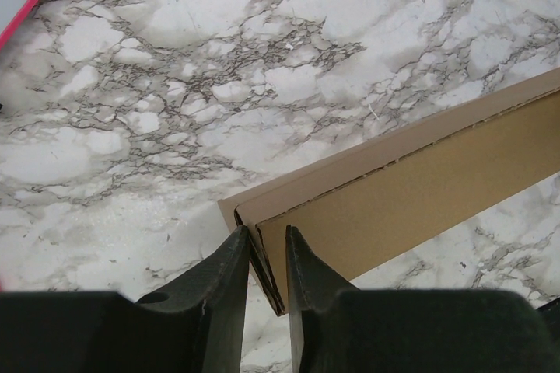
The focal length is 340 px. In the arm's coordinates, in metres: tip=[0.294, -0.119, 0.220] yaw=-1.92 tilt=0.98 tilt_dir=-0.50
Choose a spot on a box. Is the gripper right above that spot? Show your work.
Box: pixel (434, 179)
Spot straight below the gripper: (260, 231)
Offset right in the image: about 0.103 m
Offset up in the image: about 0.029 m
Image right, in the arm's axes = (cos(yaw), sin(yaw)) = (cos(-1.92), sin(-1.92)) = (-0.342, -0.940)
Image up, in the arm's axes = (-sin(yaw), cos(yaw)) = (0.940, -0.342)
Move = offset right * image right + offset up * image up = 0.103 * (-0.342, -0.940) + 0.029 * (0.940, -0.342) = (-0.008, -0.107) m
New position = tip + move = (0.294, -0.119) + (-0.008, -0.107) = (0.286, -0.226) m
Length of the move = sqrt((-0.008)^2 + (-0.107)^2) = 0.107 m
Lined up (within 0.02 m)? 0.107 >= 0.02, so no
